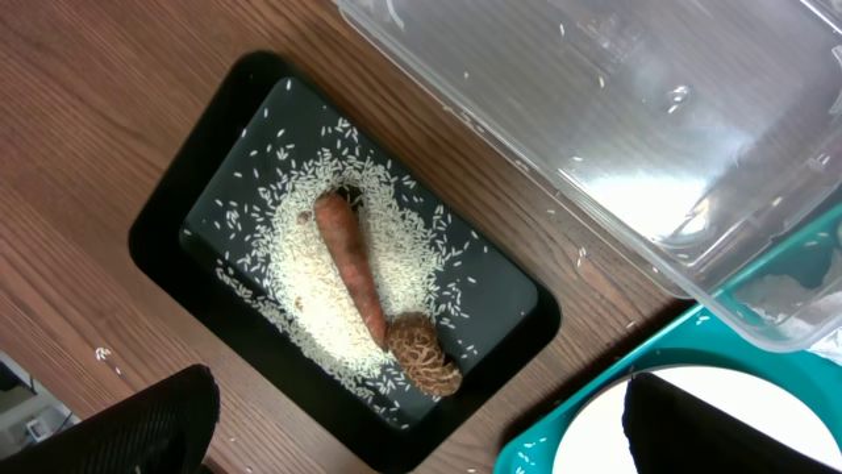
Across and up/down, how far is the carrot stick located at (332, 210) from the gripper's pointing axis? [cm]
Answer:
left: 6.1 cm and down: 3.9 cm
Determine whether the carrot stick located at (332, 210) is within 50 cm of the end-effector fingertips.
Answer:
yes
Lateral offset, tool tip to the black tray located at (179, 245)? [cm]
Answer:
left: 19.5 cm
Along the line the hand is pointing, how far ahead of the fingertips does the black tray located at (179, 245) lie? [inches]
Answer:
9.2 in
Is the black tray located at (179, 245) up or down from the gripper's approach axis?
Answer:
down
